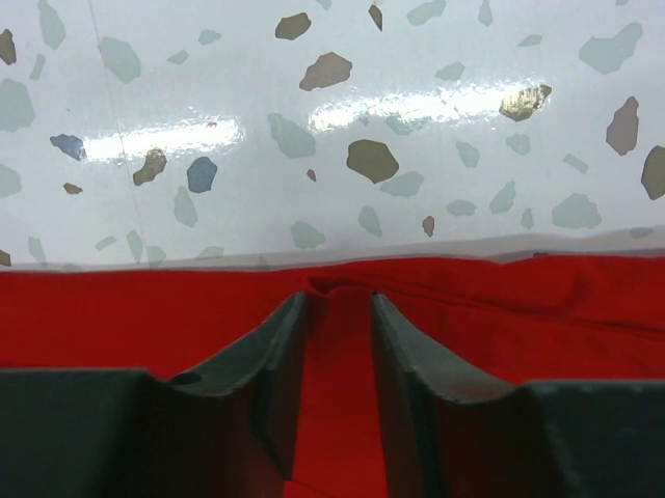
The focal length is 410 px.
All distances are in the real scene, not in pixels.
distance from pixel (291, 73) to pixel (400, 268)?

My estimate is 8.8 cm.

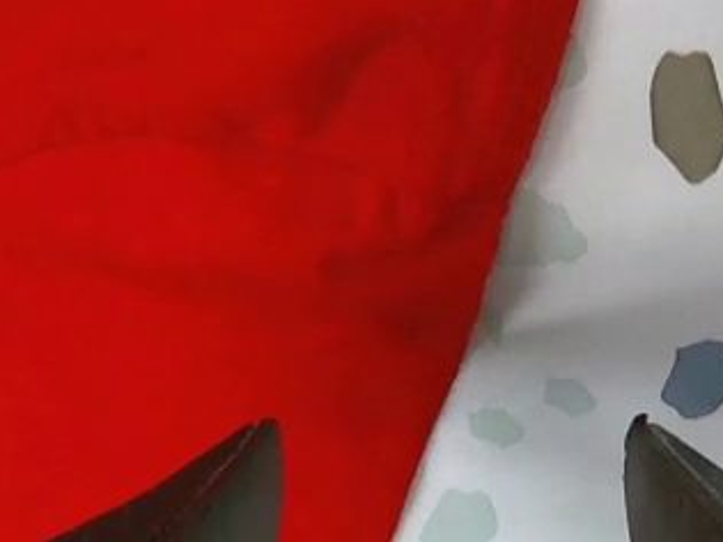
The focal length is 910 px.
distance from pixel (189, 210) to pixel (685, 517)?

My estimate is 11.0 cm.

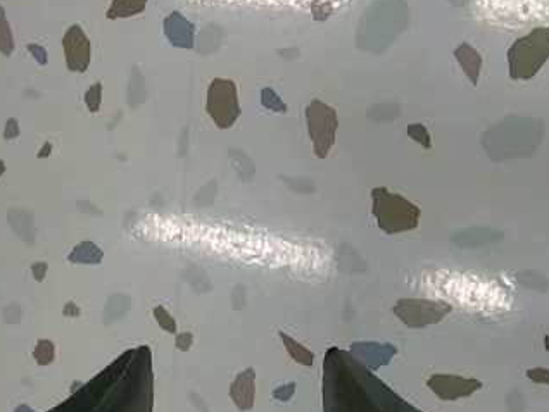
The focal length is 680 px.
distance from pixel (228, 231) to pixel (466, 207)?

My estimate is 9.3 cm.

